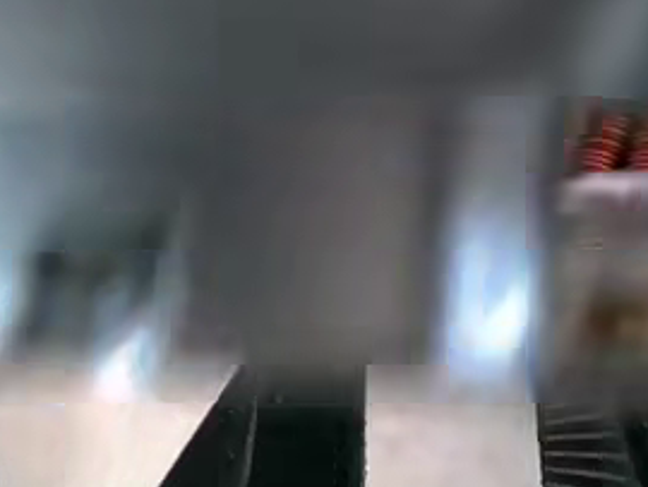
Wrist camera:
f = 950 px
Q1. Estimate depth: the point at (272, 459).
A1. 2.7 inches

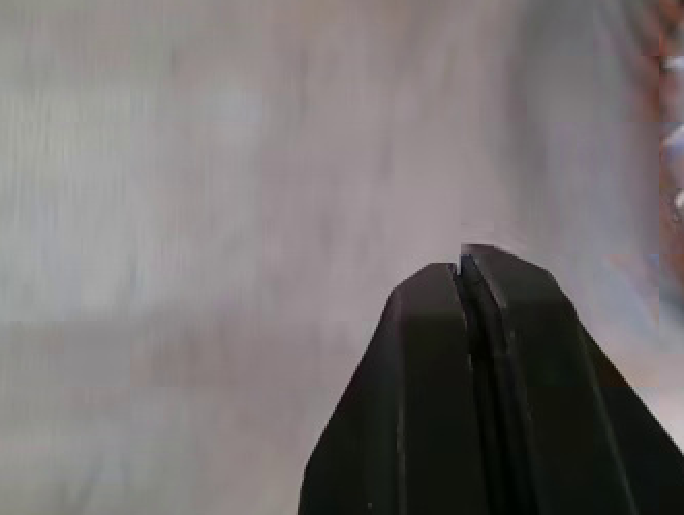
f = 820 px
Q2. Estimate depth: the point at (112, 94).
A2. 4.7 inches

